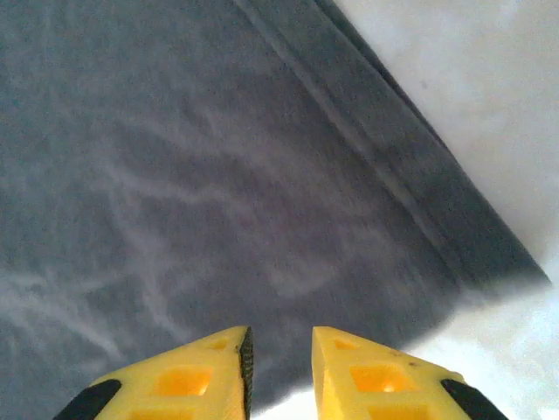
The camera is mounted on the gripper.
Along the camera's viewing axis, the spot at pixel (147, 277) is 17.7 cm out.
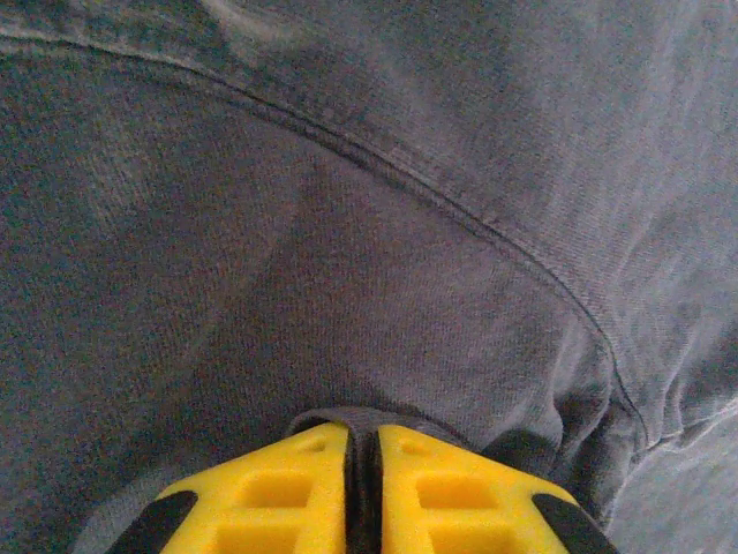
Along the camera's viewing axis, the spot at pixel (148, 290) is 7.6 cm out.
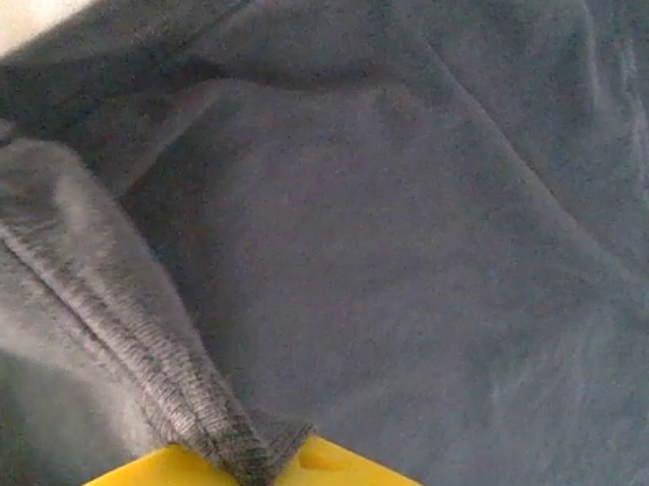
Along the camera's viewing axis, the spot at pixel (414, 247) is 27.8 cm out.
